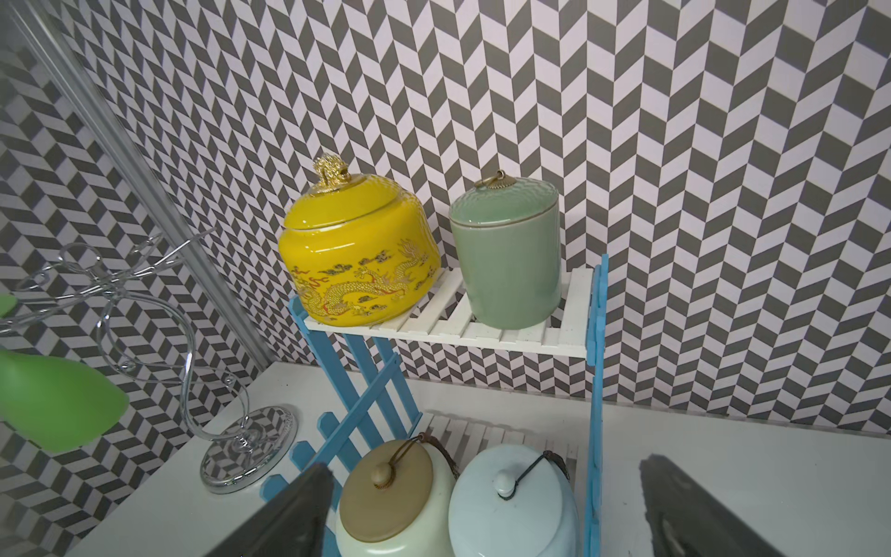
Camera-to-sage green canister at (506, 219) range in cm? The depth is 19.3 centimeters.
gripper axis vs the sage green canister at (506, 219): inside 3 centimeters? no
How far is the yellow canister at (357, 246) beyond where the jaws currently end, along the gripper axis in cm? Looks like 15.9 centimeters.
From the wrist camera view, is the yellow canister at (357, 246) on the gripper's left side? yes
